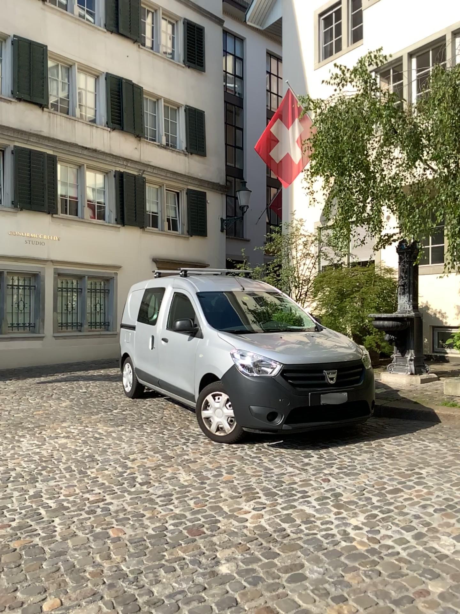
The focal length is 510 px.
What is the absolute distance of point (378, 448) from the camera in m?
4.52

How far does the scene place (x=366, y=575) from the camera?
2.50m

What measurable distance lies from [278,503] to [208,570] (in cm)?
90

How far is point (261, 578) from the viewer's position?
2.51 m

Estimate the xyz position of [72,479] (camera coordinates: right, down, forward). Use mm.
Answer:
(-1205, 1320, 3861)

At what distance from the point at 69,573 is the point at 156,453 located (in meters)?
1.94

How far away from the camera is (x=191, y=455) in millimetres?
4480

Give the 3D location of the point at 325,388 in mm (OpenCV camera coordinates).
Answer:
(926, 813, 4977)

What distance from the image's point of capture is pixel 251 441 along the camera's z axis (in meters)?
4.91

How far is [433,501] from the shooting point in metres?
3.34

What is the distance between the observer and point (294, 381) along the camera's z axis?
489 centimetres

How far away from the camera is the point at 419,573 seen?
250 cm

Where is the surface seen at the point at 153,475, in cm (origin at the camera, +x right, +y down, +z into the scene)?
(-61, 133, 400)

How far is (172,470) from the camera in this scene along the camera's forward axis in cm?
411

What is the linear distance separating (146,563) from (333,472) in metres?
1.77
